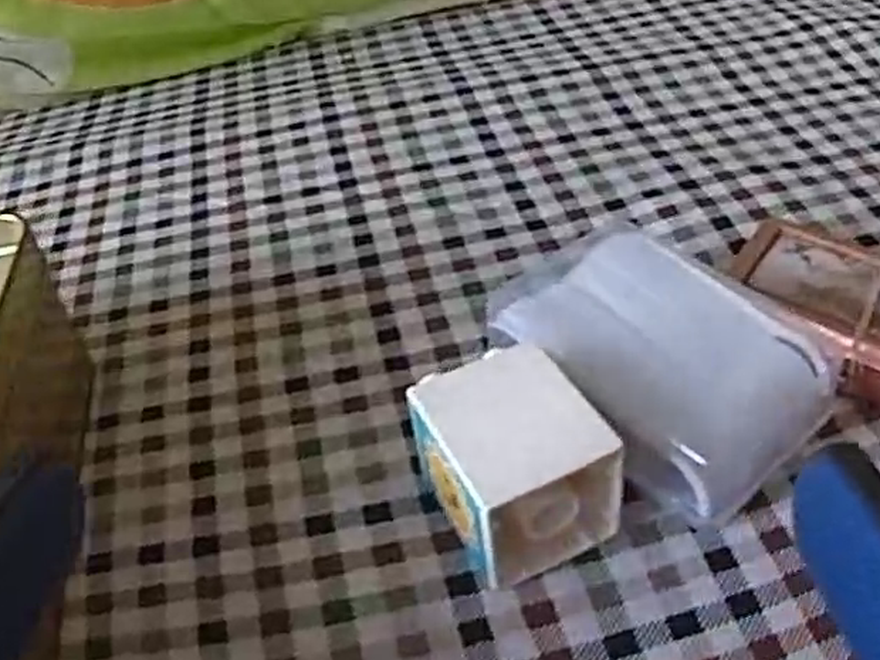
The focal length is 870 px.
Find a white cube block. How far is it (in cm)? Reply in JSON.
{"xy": [518, 486], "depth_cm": 15.8}
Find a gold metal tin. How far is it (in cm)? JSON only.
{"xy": [7, 355], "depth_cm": 18.2}
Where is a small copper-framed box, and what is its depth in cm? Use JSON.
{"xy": [865, 321], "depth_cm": 19.9}
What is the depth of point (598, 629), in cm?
16.0
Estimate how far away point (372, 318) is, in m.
0.251
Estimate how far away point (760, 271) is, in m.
0.221
